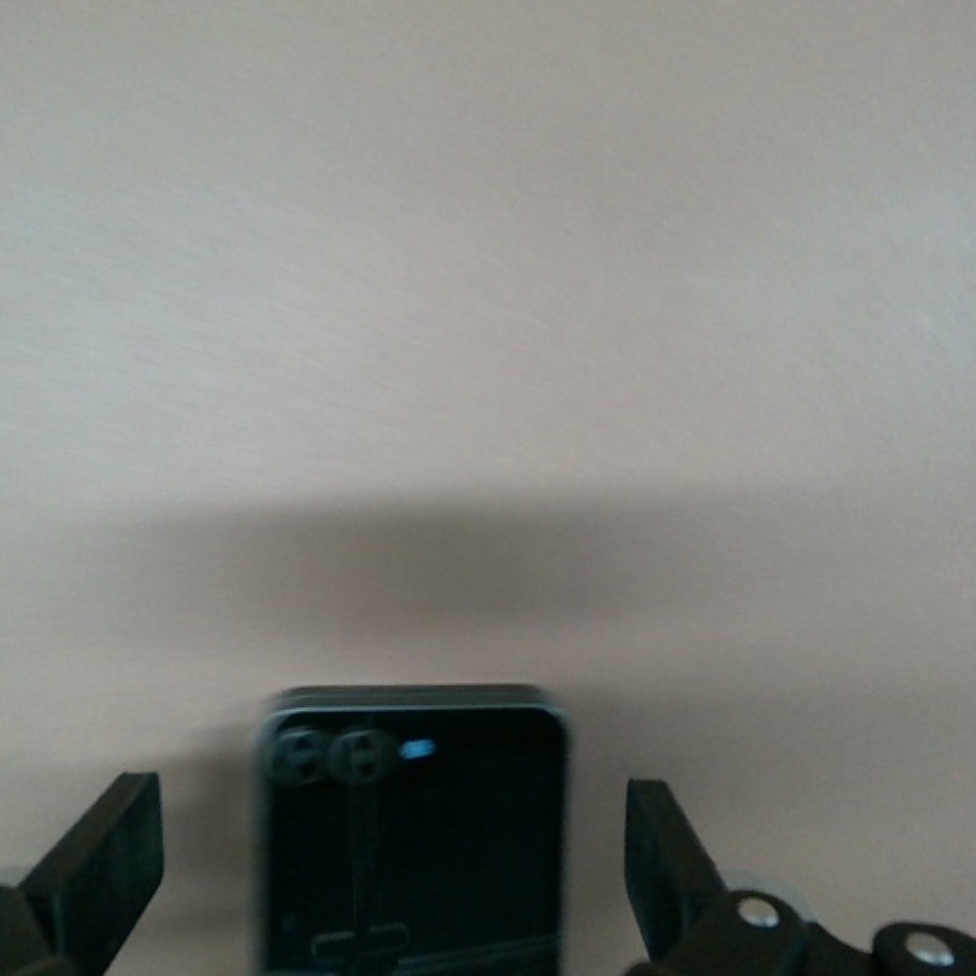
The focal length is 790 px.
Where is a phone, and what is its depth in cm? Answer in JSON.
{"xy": [409, 802], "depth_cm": 17.8}
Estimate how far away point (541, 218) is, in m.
0.190
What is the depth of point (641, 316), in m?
0.195
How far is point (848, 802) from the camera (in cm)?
21.3
